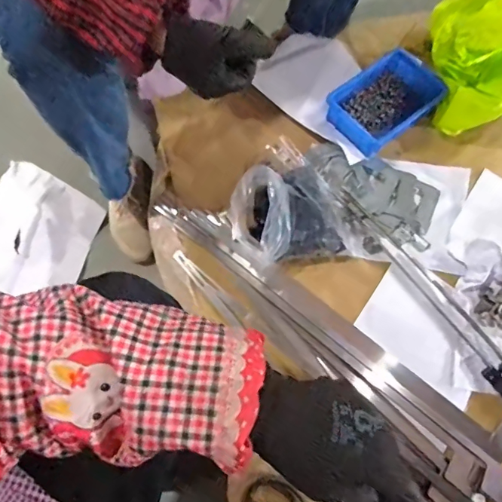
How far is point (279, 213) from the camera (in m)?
0.677
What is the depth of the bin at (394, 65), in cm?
84.0
